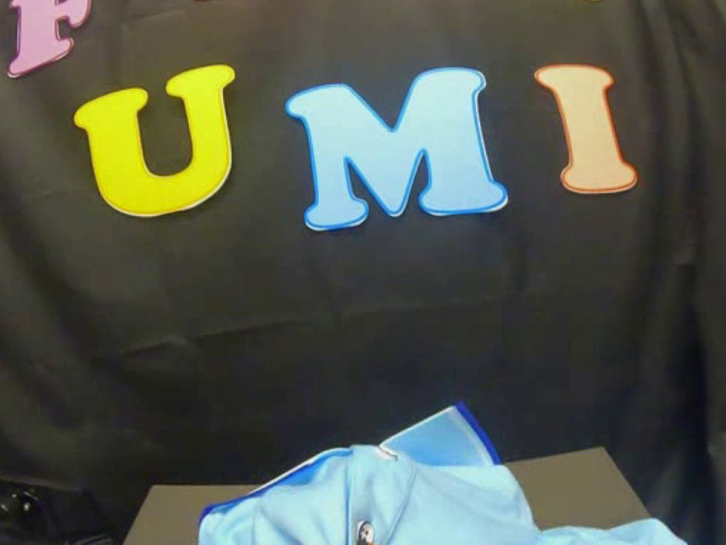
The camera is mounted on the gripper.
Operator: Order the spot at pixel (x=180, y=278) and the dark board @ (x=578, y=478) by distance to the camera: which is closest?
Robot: the dark board @ (x=578, y=478)
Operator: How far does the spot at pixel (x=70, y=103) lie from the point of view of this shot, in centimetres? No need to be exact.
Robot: about 72 cm
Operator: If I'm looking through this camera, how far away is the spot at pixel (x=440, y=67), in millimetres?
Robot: about 731 mm
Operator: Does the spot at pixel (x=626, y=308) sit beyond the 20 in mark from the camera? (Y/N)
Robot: Y
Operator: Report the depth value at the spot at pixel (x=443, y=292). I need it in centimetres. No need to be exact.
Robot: about 82 cm
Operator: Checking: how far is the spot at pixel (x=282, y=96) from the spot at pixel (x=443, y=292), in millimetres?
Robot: about 500 mm
